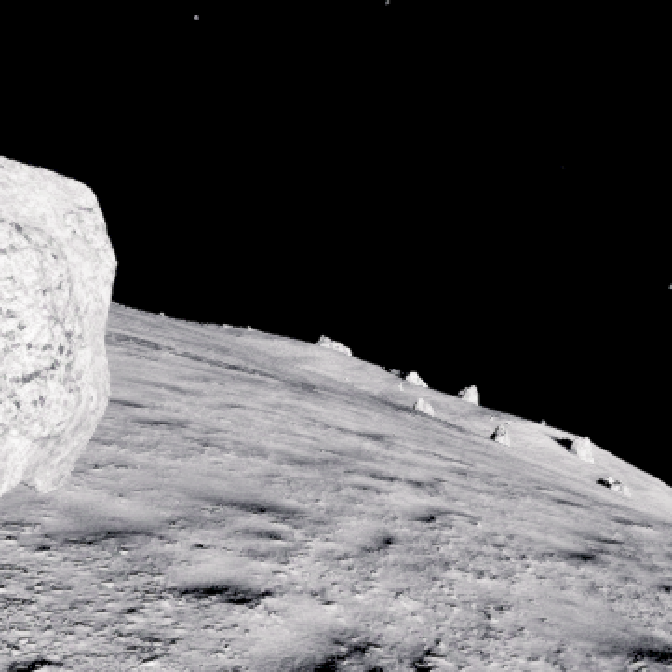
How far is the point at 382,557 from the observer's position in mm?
5864

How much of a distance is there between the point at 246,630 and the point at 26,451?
327 centimetres

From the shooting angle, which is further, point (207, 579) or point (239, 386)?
point (239, 386)

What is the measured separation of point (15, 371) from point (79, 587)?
135 inches

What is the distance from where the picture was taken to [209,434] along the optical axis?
9119mm

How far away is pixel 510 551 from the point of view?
23.2 ft

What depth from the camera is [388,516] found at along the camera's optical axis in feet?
23.8

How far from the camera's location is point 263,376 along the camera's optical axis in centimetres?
1779

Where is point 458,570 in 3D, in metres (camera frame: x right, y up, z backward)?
(1.31, -2.45, -6.02)

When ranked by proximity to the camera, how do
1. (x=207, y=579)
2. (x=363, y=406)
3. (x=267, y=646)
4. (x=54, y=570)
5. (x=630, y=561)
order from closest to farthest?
(x=267, y=646) < (x=54, y=570) < (x=207, y=579) < (x=630, y=561) < (x=363, y=406)

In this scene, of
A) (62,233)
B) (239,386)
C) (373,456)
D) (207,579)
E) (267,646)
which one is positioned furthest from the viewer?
(239,386)

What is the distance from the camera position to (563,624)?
529 centimetres

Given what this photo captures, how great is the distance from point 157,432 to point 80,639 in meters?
5.00

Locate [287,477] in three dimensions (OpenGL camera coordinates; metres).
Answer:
(-0.56, -1.86, -7.87)

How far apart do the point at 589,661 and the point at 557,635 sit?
39 cm

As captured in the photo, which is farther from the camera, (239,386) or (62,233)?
(239,386)

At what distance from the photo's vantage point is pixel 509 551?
705cm

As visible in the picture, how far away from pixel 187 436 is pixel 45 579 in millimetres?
4575

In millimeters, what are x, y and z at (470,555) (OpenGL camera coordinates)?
(1558, -2511, -6563)

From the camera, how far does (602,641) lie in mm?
5102

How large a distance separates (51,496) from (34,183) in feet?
15.2

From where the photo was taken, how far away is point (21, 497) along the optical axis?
5.23 m

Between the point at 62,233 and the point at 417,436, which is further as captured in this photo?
the point at 417,436
